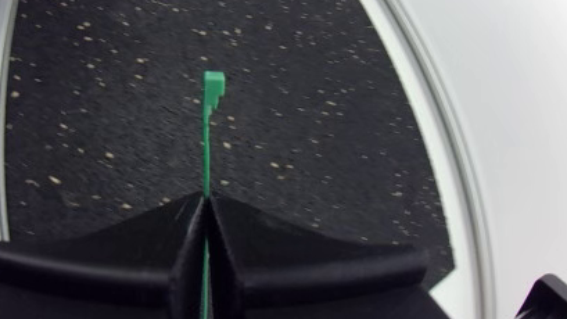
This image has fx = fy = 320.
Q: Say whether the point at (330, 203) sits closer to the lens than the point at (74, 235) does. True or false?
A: False.
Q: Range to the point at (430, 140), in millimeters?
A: About 548 mm.
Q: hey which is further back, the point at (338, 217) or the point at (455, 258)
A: The point at (455, 258).
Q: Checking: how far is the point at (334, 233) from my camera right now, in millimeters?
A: About 373 mm.
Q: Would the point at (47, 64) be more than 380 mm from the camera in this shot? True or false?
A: False.
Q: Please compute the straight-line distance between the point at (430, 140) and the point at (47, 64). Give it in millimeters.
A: About 608 mm.
